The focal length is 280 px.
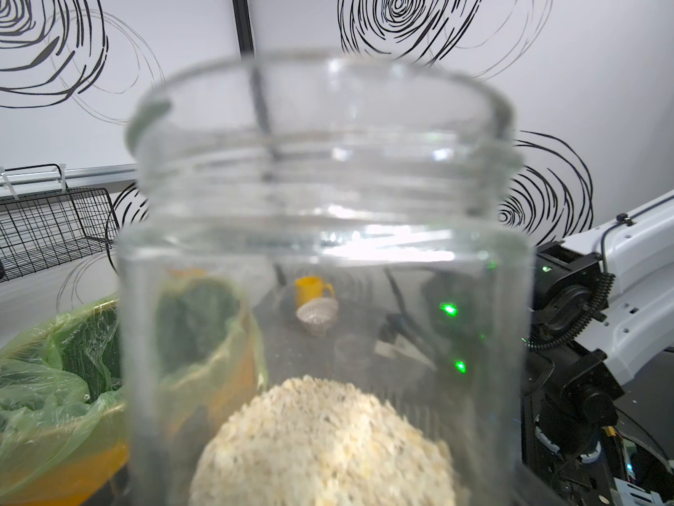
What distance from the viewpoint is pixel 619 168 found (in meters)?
0.55

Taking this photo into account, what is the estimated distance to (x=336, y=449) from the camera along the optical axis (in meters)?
0.07

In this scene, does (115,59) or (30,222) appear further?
(115,59)

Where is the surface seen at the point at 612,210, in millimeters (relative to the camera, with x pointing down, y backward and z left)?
(-75, -574, -518)

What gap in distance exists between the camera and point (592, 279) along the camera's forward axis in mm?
313

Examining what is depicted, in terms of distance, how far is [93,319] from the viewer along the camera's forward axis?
32.5 centimetres

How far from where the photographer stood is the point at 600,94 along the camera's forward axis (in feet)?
1.74

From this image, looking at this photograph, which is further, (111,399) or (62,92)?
(62,92)

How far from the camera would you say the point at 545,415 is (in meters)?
0.41

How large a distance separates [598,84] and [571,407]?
505 millimetres

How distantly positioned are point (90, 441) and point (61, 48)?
65.3 centimetres

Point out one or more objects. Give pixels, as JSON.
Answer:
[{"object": "wide jar", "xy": [322, 219]}]

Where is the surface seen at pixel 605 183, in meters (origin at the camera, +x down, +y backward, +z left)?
(-0.123, -0.568, -0.500)

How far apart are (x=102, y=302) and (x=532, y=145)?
0.78 metres

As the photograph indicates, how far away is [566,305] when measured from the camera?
1.013ft

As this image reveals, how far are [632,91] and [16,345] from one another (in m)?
0.92

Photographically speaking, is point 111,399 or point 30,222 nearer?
point 111,399

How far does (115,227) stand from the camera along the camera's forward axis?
58.3 cm
